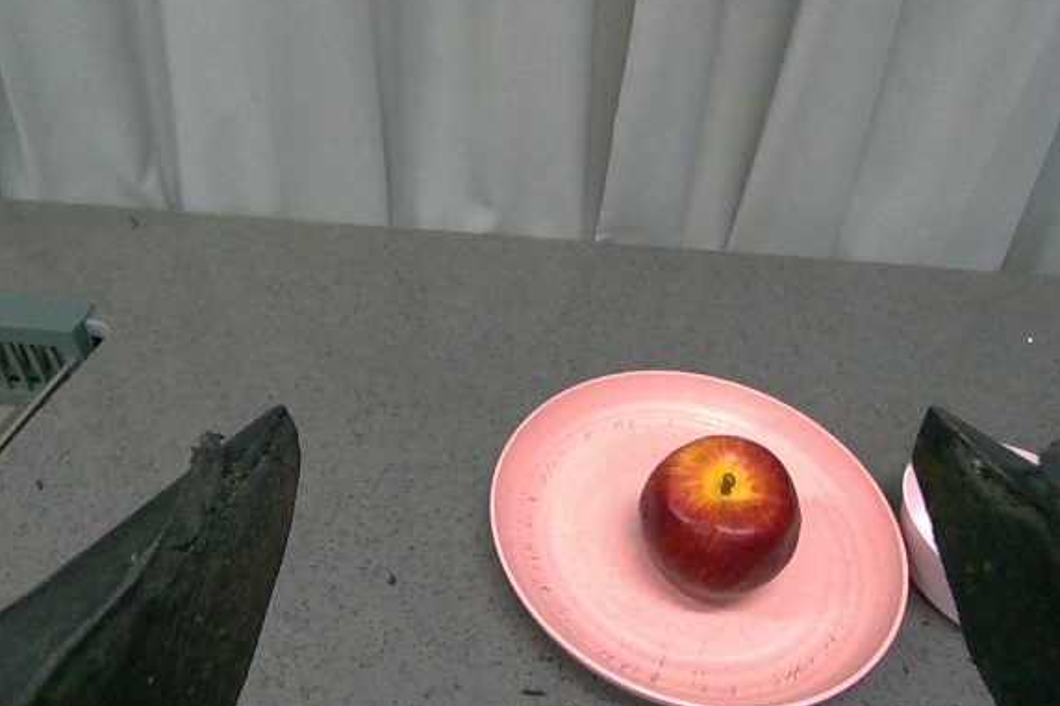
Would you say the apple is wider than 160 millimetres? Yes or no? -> no
